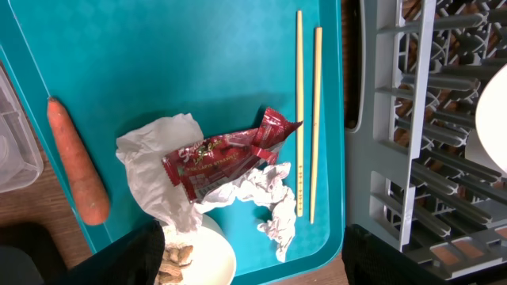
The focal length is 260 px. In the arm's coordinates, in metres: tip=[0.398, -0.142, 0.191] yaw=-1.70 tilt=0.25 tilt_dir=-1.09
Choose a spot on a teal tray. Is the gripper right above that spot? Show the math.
Teal tray: pixel (138, 60)
Going straight down, the gripper lands at: (216, 120)
Gap right in the image: about -0.070 m
Gap up in the image: about 0.060 m
Image right, in the arm's axes = (cos(yaw), sin(yaw)) = (cos(-1.70), sin(-1.70)) = (-0.129, -0.992)
Image up, in the arm's axes = (-sin(yaw), cos(yaw)) = (0.992, -0.129)
Move = gap right * image right + gap up * image up = -0.070 * (-0.129, -0.992) + 0.060 * (0.992, -0.129) = (0.069, 0.062) m
Goal = tip + move = (0.398, -0.142) + (0.069, 0.062) = (0.467, -0.080) m
Distance to move = sqrt(0.069^2 + 0.062^2) = 0.093 m
Lined up (within 0.02 m)? 0.093 >= 0.02, so no
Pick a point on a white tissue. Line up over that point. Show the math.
White tissue: pixel (171, 133)
Going straight down, the gripper lands at: (216, 120)
Gap right in the image: about -0.045 m
Gap up in the image: about -0.009 m
Image right, in the arm's axes = (cos(yaw), sin(yaw)) = (cos(-1.70), sin(-1.70)) = (-0.129, -0.992)
Image up, in the arm's axes = (-sin(yaw), cos(yaw)) = (0.992, -0.129)
Move = gap right * image right + gap up * image up = -0.045 * (-0.129, -0.992) + (-0.009) * (0.992, -0.129) = (-0.003, 0.046) m
Goal = tip + move = (0.398, -0.142) + (-0.003, 0.046) = (0.395, -0.096) m
Distance to move = sqrt((-0.003)^2 + 0.046^2) = 0.046 m
Already lined up (within 0.02 m)? 0.046 >= 0.02, so no
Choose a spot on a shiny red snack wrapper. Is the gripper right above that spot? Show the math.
Shiny red snack wrapper: pixel (208, 163)
Going straight down, the gripper lands at: (216, 120)
Gap right in the image: about -0.010 m
Gap up in the image: about -0.036 m
Image right, in the arm's axes = (cos(yaw), sin(yaw)) = (cos(-1.70), sin(-1.70)) = (-0.129, -0.992)
Image up, in the arm's axes = (-sin(yaw), cos(yaw)) = (0.992, -0.129)
Move = gap right * image right + gap up * image up = -0.010 * (-0.129, -0.992) + (-0.036) * (0.992, -0.129) = (-0.034, 0.015) m
Goal = tip + move = (0.398, -0.142) + (-0.034, 0.015) = (0.364, -0.127) m
Distance to move = sqrt((-0.034)^2 + 0.015^2) = 0.037 m
Lined up (within 0.02 m)? 0.037 >= 0.02, so no
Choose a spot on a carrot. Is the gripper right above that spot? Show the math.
Carrot: pixel (87, 186)
Going straight down, the gripper lands at: (216, 120)
Gap right in the image: about -0.127 m
Gap up in the image: about -0.056 m
Image right, in the arm's axes = (cos(yaw), sin(yaw)) = (cos(-1.70), sin(-1.70)) = (-0.129, -0.992)
Image up, in the arm's axes = (-sin(yaw), cos(yaw)) = (0.992, -0.129)
Move = gap right * image right + gap up * image up = -0.127 * (-0.129, -0.992) + (-0.056) * (0.992, -0.129) = (-0.039, 0.133) m
Goal = tip + move = (0.398, -0.142) + (-0.039, 0.133) = (0.359, -0.009) m
Distance to move = sqrt((-0.039)^2 + 0.133^2) = 0.139 m
Lined up (within 0.02 m)? 0.139 >= 0.02, so no
